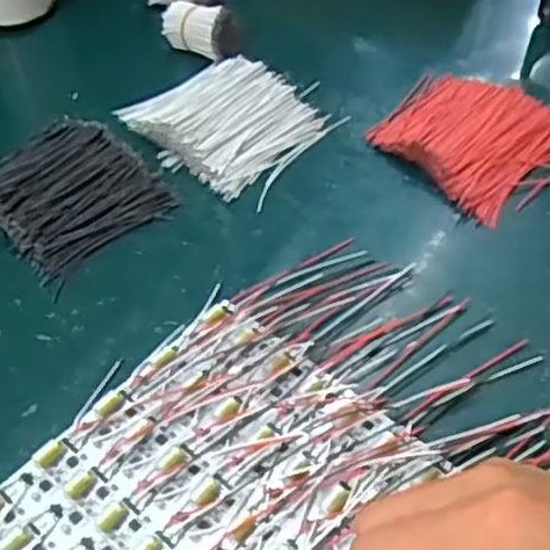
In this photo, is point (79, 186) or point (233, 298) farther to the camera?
point (79, 186)

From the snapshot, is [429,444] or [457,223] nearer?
[429,444]

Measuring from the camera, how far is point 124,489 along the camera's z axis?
0.329 m

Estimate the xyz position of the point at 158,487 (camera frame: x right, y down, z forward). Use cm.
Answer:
(-5.2, 9.5, 32.8)

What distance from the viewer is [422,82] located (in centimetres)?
49.2

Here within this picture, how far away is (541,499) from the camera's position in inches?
9.30

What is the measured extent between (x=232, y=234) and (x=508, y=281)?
155 millimetres

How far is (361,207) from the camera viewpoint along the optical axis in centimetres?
43.5

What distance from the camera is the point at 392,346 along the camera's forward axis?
372 mm

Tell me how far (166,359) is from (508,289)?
0.599 ft

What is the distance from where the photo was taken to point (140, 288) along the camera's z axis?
0.402 m

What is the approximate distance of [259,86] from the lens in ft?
1.578

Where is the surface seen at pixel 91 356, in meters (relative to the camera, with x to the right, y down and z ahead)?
(-0.094, 0.042, 0.378)

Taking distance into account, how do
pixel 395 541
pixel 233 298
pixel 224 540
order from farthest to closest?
1. pixel 233 298
2. pixel 224 540
3. pixel 395 541

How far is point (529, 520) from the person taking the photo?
0.736ft

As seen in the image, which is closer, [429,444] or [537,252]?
[429,444]

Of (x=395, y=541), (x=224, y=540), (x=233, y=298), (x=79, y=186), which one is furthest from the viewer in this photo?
(x=79, y=186)

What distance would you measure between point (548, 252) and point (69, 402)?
0.266 m

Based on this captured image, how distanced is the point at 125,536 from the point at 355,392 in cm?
12.2

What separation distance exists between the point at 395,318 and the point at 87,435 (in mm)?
163

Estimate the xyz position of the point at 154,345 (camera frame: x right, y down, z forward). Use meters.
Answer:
(-0.062, 0.036, 0.381)

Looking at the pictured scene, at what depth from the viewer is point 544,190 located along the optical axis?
1.421ft

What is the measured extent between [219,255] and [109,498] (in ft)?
0.479
